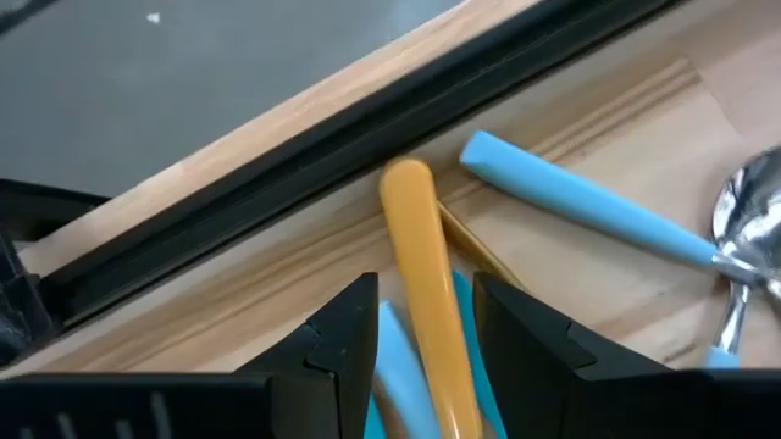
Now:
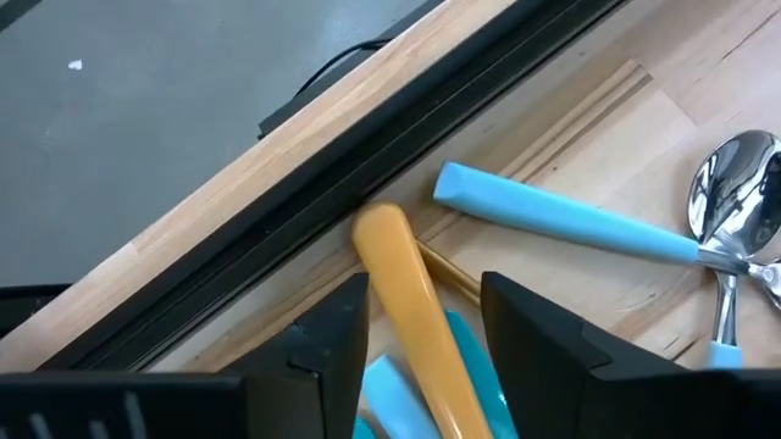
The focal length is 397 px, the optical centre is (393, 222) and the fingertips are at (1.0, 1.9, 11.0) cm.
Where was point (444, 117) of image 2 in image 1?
[484, 85]
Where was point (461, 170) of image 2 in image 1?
[490, 140]
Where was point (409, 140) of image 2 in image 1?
[446, 103]
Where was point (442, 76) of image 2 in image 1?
[489, 46]
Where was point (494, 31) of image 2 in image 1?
[545, 10]
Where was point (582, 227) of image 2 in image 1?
[601, 215]
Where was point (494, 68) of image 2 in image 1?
[540, 45]
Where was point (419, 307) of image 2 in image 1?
[428, 267]
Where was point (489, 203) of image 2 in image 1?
[511, 177]
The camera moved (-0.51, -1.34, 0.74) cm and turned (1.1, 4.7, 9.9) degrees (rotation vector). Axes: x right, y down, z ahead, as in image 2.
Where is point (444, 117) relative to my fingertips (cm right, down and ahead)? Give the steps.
Same point in image 1: (484, 85)
Lens distortion: small
Corrected for the turn = (484, 85) rotated by (-1.1, -4.7, -9.9) degrees = (426, 85)
Disparity in y = 85 − 117 = -32 px
Pixels from centre = 85 − 222 = -137 px
Depth = (focal length × move down − pixels from centre × move ahead) ÷ disparity = (397 × (-1.34) − (-137) × 0.74) ÷ (-32) = (-531.98 − (-101.38)) ÷ (-32) = -430.6 ÷ (-32) = 13.5 cm
Right of the camera = (x − centre x) × depth ÷ focal length = (444 − 393) × 13.5 ÷ 397 = 1.7 cm
Down from the camera = (y − centre y) × depth ÷ focal length = (117 − 222) × 13.5 ÷ 397 = -3.6 cm
Offset = (right, down, depth) − fingertips = (1.7, -3.6, 13.5) − (1.0, 1.9, 11.0) = (0.7, -5.5, 2.5) cm
If I closed now, would that point be between the fingertips? no
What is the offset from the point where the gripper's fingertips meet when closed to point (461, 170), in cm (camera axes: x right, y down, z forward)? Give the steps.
Same point in image 1: (490, 140)
Lens distortion: small
Corrected for the turn = (490, 140) rotated by (-1.1, -4.7, -9.9) degrees = (441, 137)
Disparity in y = 137 − 170 = -33 px
Pixels from centre = 137 − 222 = -85 px
Depth = (focal length × move down − pixels from centre × move ahead) ÷ disparity = (397 × (-1.34) − (-85) × 0.74) ÷ (-33) = (-531.98 − (-62.9)) ÷ (-33) = -469.08 ÷ (-33) = 14.2 cm
Right of the camera = (x − centre x) × depth ÷ focal length = (461 − 393) × 14.2 ÷ 397 = 2.4 cm
Down from the camera = (y − centre y) × depth ÷ focal length = (170 − 222) × 14.2 ÷ 397 = -1.9 cm
Offset = (right, down, depth) − fingertips = (2.4, -1.9, 14.2) − (1.0, 1.9, 11.0) = (1.4, -3.8, 3.2) cm
If I closed now, would that point be between the fingertips? no
